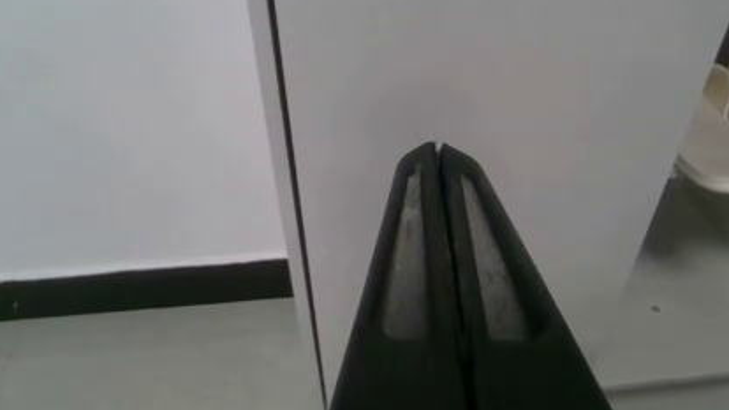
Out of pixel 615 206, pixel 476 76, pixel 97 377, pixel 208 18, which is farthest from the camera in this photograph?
pixel 97 377

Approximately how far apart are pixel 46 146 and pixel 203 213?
0.169 meters

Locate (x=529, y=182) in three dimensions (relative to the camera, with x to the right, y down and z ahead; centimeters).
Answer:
(9.5, -1.3, 33.0)

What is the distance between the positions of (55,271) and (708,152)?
2.268 ft

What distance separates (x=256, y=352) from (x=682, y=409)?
479 mm

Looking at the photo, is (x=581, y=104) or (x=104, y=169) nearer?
(x=581, y=104)

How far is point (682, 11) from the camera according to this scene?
26.9 centimetres

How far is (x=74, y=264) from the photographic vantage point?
2.271ft

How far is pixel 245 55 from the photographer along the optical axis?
1.769ft

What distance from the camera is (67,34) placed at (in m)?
0.515

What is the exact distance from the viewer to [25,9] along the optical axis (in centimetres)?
49.8

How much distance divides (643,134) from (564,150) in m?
0.047

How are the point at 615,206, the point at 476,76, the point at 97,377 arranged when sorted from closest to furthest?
1. the point at 476,76
2. the point at 615,206
3. the point at 97,377

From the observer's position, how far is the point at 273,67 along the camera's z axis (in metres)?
0.260

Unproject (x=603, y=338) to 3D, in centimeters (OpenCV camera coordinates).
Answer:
(18.4, 10.3, 43.7)

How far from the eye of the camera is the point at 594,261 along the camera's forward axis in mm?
384

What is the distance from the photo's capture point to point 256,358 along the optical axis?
68.9 centimetres

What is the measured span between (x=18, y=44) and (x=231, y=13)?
191 millimetres

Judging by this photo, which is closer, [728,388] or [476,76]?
[476,76]

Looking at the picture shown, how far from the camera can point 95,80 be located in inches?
21.48

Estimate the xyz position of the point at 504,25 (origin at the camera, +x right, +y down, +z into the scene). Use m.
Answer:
(0.065, -0.084, 0.264)

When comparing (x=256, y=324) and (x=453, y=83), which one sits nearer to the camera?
(x=453, y=83)

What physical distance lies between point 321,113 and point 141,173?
39.9cm
